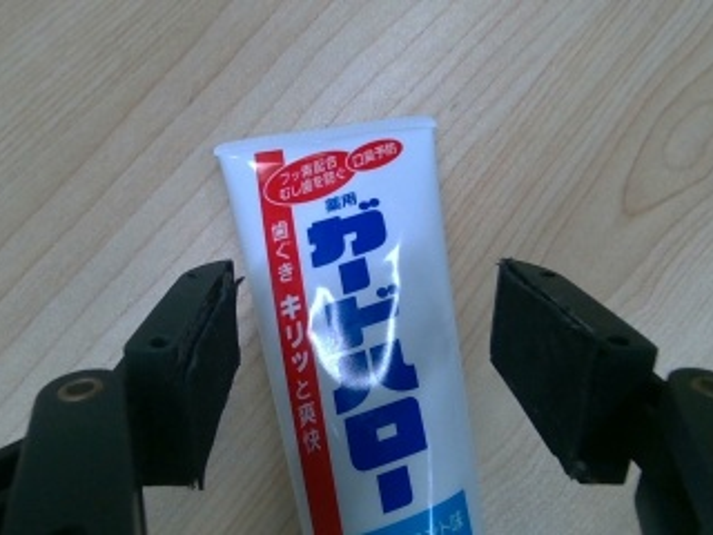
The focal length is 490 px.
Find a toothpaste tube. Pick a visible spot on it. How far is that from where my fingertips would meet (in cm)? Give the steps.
Where the fingertips would meet: at (357, 299), depth ≈ 11.4 cm
Toothpaste tube: at (330, 188), depth ≈ 12.5 cm
Forward = object depth - fingertip depth = 12.5 - 11.4 = 1.1 cm
Right of the fingertips ≈ -0.6 cm
Down from the fingertips ≈ -2.8 cm
Total distance = √(forward² + right² + down²) = √(1.1² + (-0.6)² + (-2.8)²) = 3.1 cm
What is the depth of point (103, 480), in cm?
5.2
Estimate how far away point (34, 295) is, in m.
0.137
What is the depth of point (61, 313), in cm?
13.7
